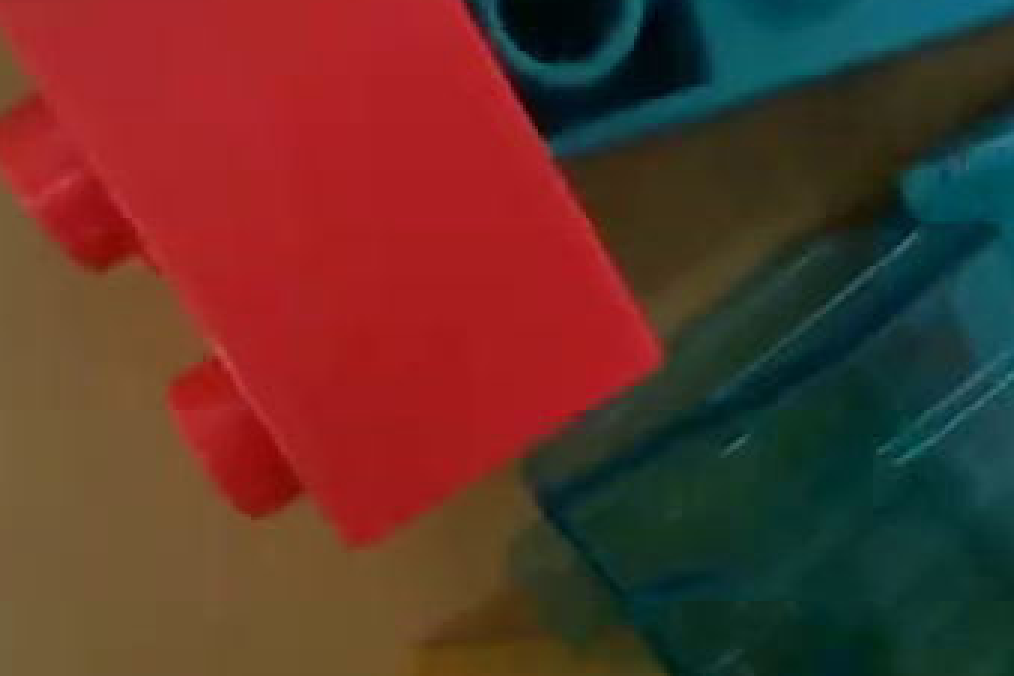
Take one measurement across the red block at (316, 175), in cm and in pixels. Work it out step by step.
True size ≈ 1.9 cm
Edges: (158, 274), (496, 63)
Apparent size = sqrt((496 - 158)^2 + (274 - 63)^2) = 398 px
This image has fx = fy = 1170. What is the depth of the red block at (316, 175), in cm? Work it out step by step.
Distance = focal length * true size / apparent size = 1170 * 1.9 / 398 = 5.6 cm
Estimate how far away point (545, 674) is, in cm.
8.3
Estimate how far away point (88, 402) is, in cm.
8.7
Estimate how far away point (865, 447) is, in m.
0.070
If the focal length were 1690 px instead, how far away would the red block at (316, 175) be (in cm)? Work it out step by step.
Distance = focal length * true size / apparent size = 1690 * 1.9 / 398 = 8.1 cm
